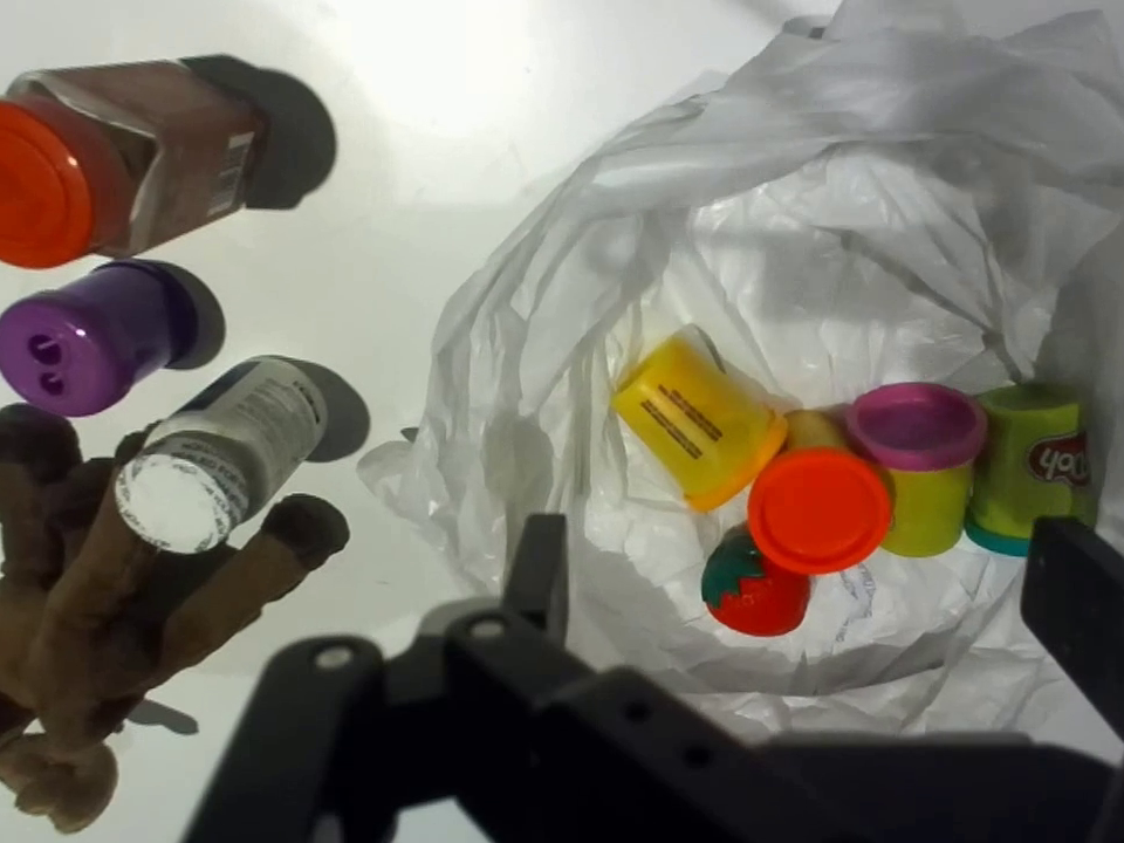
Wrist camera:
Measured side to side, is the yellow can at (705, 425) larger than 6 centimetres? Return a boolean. False
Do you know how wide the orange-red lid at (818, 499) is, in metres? 0.051
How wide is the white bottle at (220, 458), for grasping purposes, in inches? 1.7
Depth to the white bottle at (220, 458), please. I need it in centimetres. 29.3
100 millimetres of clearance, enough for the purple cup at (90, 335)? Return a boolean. True
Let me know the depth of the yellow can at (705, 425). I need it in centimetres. 31.3
